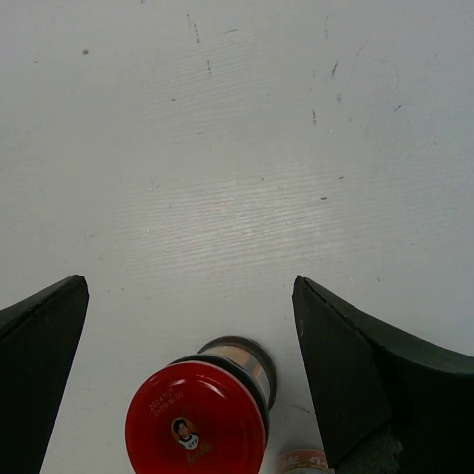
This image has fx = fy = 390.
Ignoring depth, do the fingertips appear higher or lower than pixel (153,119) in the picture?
The fingertips are lower in the picture.
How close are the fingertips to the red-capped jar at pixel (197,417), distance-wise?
6.8 centimetres, roughly.
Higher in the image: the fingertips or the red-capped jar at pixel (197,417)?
The fingertips are higher in the image.
